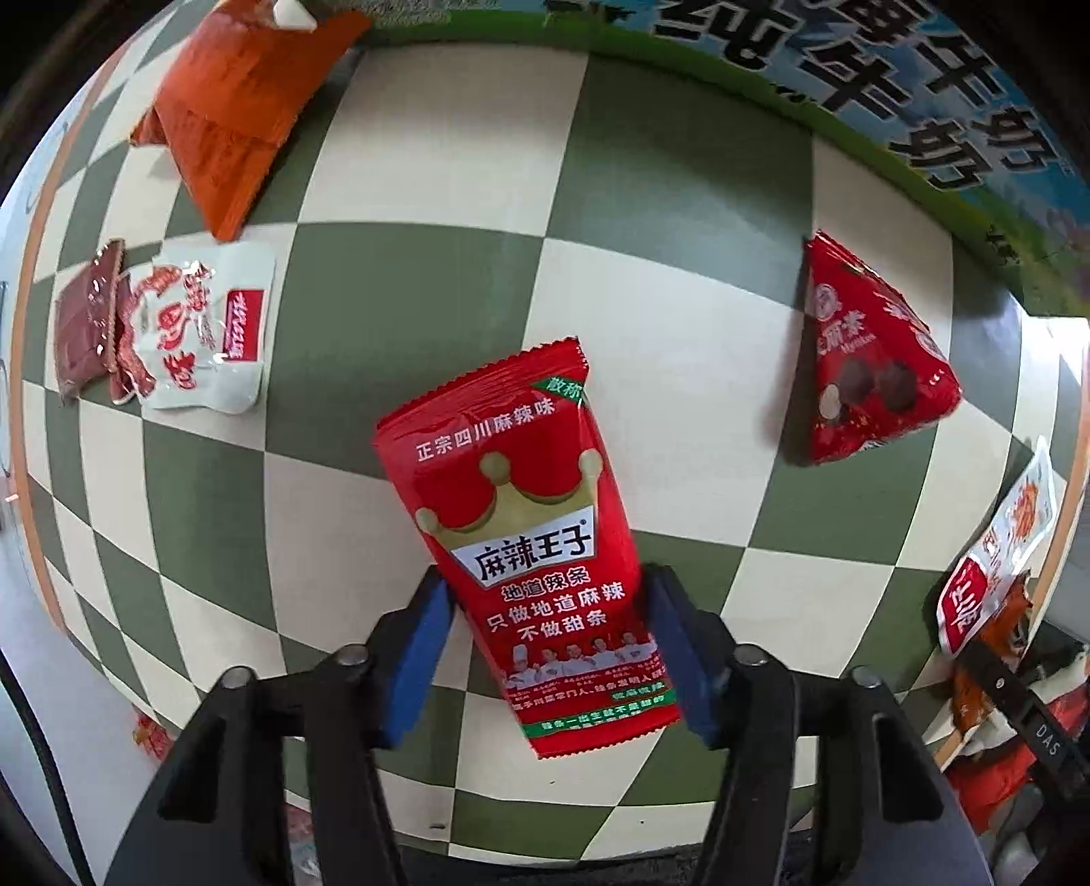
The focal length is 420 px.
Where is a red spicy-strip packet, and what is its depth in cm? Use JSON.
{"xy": [532, 517], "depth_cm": 9.8}
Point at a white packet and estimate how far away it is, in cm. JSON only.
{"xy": [204, 327], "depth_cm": 10.4}
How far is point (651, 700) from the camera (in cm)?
11.7
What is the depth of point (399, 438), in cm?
9.2
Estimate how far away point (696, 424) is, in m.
0.115
